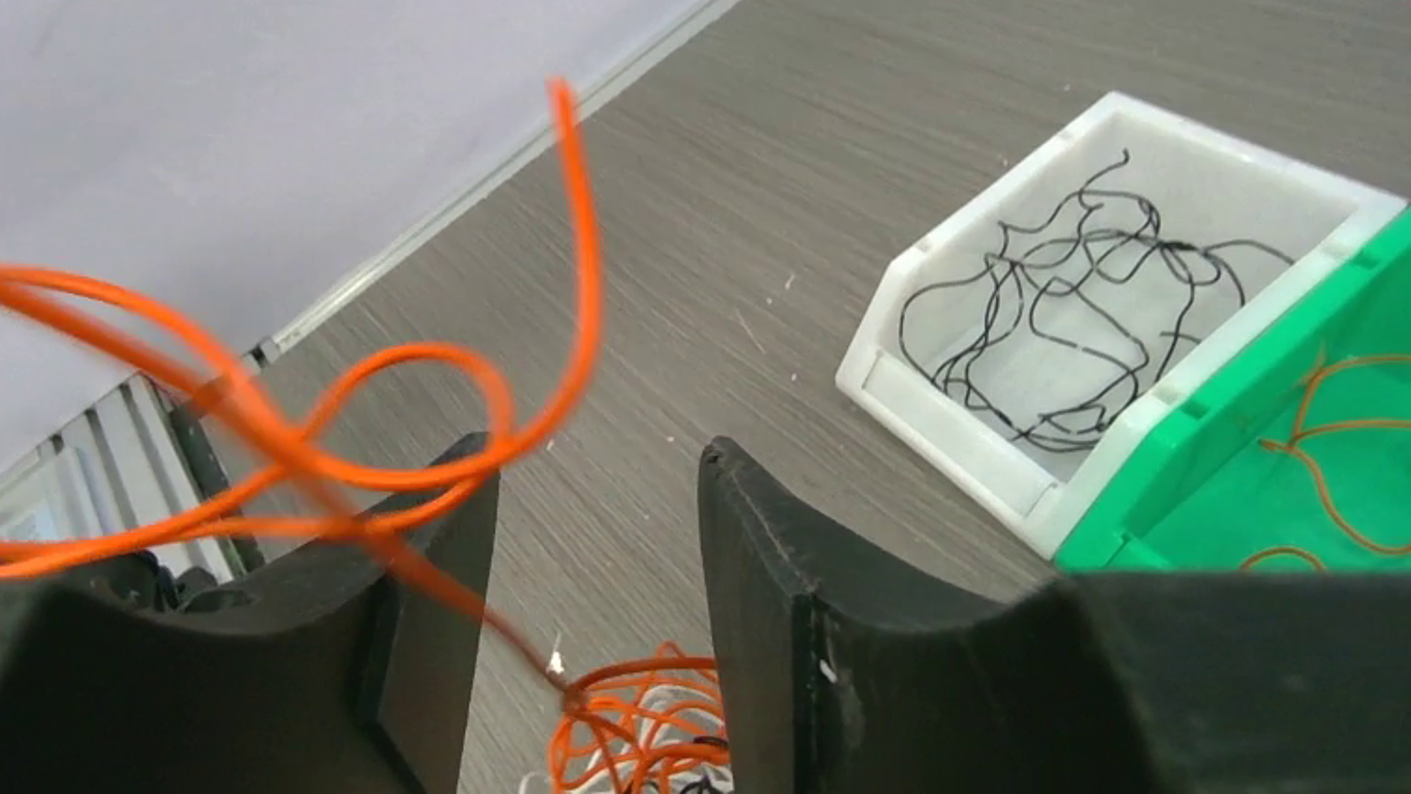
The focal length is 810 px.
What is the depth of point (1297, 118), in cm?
42.7
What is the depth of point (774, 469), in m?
0.403
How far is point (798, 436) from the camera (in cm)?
41.0
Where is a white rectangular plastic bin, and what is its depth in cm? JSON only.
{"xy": [1105, 275], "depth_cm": 39.9}
